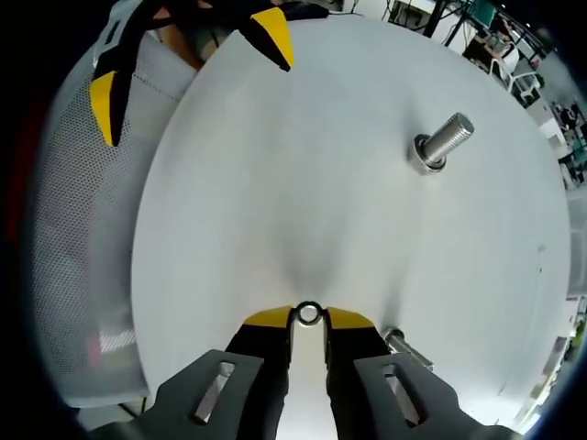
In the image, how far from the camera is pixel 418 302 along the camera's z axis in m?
0.125

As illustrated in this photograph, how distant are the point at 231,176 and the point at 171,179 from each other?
0.206 feet

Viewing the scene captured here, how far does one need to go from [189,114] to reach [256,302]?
0.197 metres

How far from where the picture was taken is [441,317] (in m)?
0.122

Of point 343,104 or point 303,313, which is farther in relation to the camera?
point 343,104

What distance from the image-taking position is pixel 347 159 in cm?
14.5

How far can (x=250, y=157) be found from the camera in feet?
0.483

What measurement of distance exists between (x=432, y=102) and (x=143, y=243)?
0.347m

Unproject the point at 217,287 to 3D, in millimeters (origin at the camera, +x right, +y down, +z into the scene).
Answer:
(-61, 47, 131)

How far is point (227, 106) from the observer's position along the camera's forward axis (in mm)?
158

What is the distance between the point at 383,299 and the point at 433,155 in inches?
4.64

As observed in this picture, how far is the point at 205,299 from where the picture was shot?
0.129 meters

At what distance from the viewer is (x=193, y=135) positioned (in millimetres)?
154

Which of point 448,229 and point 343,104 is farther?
point 343,104

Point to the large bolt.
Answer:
[439, 142]

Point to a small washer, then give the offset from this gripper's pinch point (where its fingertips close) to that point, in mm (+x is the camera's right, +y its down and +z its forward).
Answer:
(310, 313), offset (3, -2, -5)

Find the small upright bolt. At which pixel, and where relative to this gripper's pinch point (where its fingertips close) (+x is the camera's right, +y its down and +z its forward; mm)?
(404,346), offset (67, 22, -27)

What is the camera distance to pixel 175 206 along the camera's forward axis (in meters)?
0.143

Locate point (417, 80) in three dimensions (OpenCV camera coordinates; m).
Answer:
(0.153, -0.187, 0.165)
